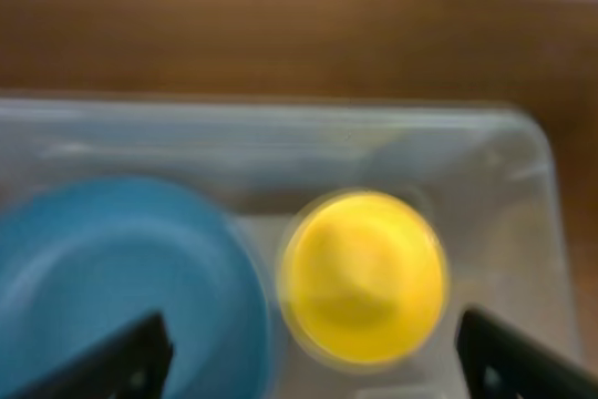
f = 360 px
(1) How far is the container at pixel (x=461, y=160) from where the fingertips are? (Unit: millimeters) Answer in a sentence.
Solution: From the fingertips, the distance to the container at pixel (x=461, y=160) comes to 202 millimeters.
